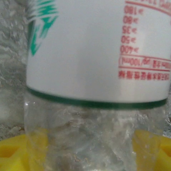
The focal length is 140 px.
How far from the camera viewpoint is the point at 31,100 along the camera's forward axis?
0.295ft

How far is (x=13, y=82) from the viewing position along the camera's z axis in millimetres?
87

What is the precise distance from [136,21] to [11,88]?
0.257 ft

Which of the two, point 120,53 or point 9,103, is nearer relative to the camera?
point 120,53

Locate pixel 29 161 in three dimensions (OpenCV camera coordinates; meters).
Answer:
(-0.028, 0.038, 0.069)

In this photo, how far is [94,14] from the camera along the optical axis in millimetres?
50

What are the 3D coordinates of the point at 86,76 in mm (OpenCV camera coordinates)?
(1, -4, 55)

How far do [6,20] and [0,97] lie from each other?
46mm

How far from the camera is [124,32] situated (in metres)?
0.052

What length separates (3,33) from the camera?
0.084 meters

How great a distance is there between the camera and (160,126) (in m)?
0.127

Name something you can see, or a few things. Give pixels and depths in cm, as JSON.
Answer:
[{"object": "white-label bottle", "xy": [96, 53], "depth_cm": 5.3}]

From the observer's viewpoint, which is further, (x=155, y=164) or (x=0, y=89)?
(x=0, y=89)

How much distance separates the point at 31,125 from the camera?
0.296 ft

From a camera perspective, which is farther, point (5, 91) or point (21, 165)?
point (5, 91)

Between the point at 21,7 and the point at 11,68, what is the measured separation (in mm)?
37

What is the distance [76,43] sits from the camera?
5.3cm

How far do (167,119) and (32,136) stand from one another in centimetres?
12.1
